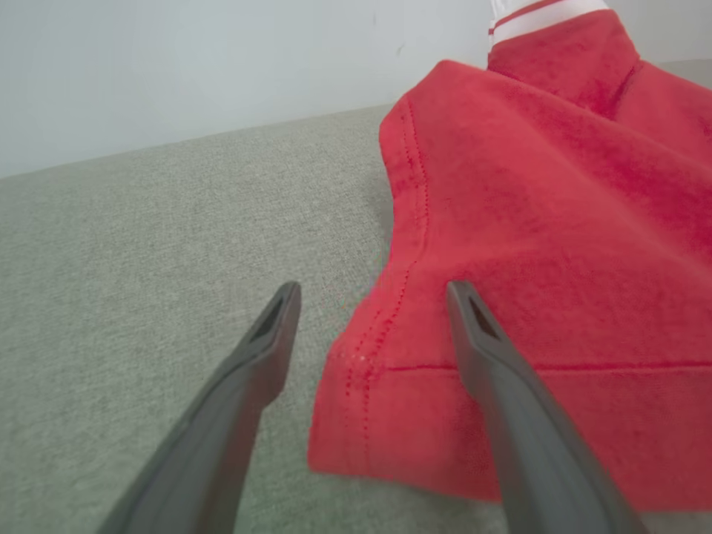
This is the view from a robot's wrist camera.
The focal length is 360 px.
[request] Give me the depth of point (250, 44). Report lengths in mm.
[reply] roughly 387 mm
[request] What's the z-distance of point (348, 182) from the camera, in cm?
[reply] roughly 21.1 cm
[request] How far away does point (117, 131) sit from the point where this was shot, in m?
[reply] roughly 0.396 m
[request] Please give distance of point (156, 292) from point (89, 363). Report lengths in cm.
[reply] roughly 3.6 cm
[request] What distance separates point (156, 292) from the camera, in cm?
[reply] roughly 15.5 cm
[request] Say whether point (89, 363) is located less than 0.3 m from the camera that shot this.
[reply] yes
